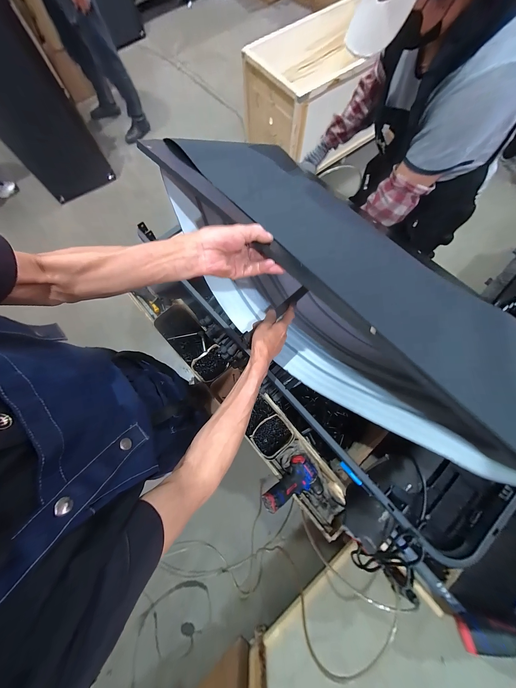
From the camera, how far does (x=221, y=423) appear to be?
0.384 m

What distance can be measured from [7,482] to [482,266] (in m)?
2.411

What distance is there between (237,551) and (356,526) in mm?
1053

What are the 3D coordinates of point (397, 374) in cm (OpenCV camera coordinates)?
(34.9, 7.6, 56.6)

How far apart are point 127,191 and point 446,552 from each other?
2818 millimetres

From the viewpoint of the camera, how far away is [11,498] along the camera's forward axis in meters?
0.170

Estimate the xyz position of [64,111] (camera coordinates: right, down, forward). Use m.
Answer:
(-1.241, -1.489, 1.452)

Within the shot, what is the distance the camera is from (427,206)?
751 millimetres

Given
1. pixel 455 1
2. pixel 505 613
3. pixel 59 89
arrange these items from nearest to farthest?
pixel 455 1
pixel 505 613
pixel 59 89

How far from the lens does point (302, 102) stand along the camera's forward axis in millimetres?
1196

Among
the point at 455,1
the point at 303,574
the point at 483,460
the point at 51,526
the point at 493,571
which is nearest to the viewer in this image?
the point at 51,526

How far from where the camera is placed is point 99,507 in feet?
0.707

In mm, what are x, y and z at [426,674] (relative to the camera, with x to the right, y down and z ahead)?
(422, 826, 566)

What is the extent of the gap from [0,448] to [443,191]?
1.091 meters

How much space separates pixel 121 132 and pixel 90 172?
1.604 ft

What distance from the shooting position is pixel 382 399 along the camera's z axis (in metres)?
0.483

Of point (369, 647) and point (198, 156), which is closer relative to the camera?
point (198, 156)

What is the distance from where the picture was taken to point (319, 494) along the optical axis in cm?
76.2

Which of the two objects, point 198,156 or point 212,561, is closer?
point 198,156

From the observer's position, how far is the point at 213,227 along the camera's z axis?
32.4 cm

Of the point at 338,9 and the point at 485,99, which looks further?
the point at 338,9

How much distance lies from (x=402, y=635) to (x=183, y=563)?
3.318 ft

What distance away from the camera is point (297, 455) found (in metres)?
0.771
